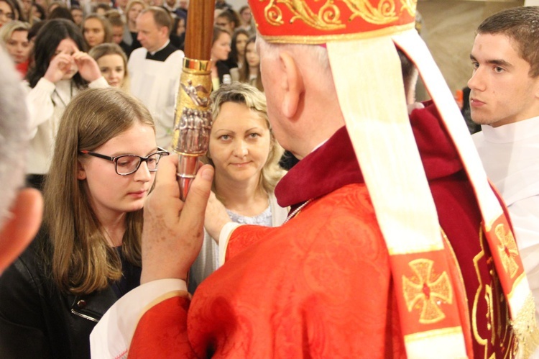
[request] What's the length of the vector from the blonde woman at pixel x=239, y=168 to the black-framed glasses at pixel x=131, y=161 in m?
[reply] about 0.4 m
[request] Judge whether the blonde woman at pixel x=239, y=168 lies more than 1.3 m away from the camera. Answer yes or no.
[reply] yes
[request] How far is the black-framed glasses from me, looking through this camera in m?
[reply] about 1.5 m
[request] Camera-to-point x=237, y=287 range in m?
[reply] about 1.1 m
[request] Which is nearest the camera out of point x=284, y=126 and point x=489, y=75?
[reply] point x=284, y=126
